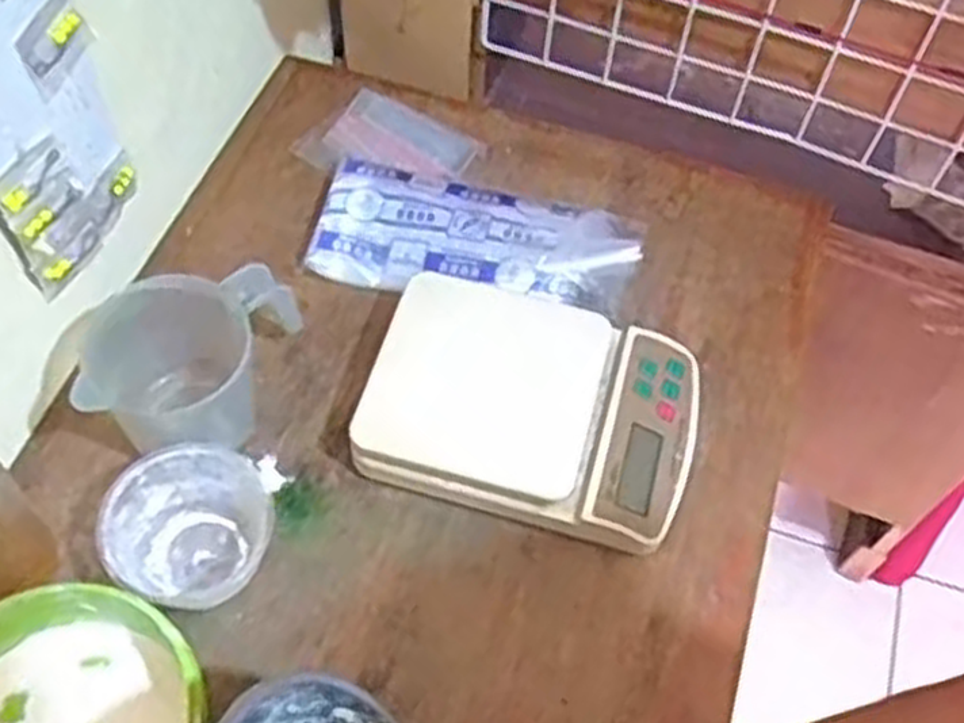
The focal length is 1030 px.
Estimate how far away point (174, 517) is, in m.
0.616
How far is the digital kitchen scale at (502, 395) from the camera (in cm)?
69.9
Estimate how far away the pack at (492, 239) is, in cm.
78.0
